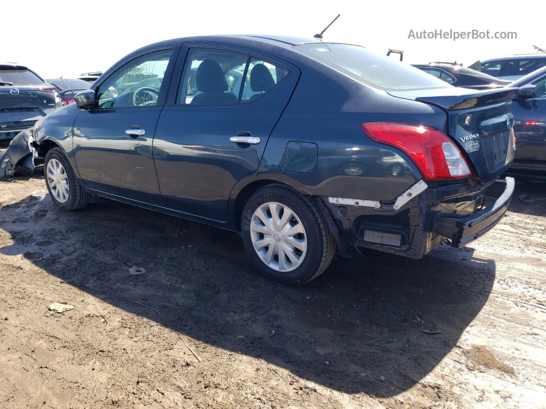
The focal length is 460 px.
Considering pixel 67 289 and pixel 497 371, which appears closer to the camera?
pixel 497 371

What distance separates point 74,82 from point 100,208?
10.2m

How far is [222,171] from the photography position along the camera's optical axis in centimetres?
352

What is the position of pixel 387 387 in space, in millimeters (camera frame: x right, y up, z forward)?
(594, -946, 2391)

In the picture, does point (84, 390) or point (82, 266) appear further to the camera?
point (82, 266)

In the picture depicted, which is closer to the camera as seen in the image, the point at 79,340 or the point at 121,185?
the point at 79,340

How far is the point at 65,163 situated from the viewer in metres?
5.05

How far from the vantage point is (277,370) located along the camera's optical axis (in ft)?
8.29

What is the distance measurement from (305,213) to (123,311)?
1.40m

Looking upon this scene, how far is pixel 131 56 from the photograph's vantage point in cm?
440

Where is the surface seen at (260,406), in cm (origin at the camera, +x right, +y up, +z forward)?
(-6, -98, 225)

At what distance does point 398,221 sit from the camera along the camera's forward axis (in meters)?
2.83

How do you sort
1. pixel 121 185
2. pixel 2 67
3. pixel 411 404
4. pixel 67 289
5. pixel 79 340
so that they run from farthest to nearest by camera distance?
1. pixel 2 67
2. pixel 121 185
3. pixel 67 289
4. pixel 79 340
5. pixel 411 404

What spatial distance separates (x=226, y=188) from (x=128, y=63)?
1839 millimetres

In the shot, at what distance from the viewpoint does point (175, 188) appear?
12.8ft

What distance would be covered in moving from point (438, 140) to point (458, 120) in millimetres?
221

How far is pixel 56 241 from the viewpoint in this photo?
4.41 m

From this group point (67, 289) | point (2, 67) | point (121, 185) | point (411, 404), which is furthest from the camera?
point (2, 67)

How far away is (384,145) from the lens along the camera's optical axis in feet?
9.03

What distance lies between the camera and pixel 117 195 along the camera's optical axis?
4.57m

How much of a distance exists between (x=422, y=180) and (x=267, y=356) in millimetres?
1350

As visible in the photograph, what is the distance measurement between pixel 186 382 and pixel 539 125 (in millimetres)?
5152

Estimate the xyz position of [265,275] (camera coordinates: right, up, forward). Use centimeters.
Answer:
(-6, -54, 354)
